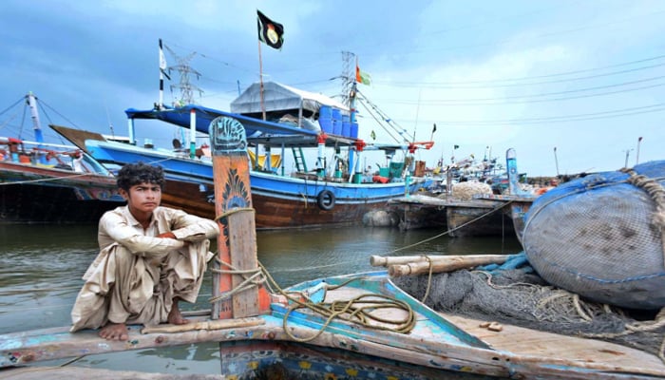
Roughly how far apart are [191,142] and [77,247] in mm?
4209

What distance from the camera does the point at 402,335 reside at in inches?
86.8

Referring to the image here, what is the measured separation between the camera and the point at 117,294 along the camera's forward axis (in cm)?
206

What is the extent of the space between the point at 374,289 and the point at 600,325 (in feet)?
5.89

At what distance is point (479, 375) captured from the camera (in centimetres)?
219

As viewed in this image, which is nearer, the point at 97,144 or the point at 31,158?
the point at 97,144

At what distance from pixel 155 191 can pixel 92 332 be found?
97 centimetres

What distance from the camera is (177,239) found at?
2064mm

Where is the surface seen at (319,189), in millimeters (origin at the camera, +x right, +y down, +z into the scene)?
(-535, -20, 13891)

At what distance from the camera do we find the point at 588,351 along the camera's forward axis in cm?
216

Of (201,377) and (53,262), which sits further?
(53,262)

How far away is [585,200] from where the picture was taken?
8.53 ft

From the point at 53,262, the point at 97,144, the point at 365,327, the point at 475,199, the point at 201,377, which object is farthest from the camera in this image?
the point at 475,199

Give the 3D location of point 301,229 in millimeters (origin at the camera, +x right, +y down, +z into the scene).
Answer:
(-1279, 1633, 13789)

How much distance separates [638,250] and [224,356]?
9.85ft

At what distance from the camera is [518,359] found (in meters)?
1.97

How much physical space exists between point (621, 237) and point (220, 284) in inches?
114

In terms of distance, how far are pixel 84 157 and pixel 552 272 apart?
15882mm

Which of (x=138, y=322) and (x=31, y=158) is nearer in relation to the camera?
(x=138, y=322)

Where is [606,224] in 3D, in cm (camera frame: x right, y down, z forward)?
(199, 25, 242)

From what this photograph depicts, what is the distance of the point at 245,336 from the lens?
2.32m

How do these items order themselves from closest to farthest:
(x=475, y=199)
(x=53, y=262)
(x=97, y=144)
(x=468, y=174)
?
1. (x=53, y=262)
2. (x=97, y=144)
3. (x=475, y=199)
4. (x=468, y=174)

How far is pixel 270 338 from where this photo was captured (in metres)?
2.36
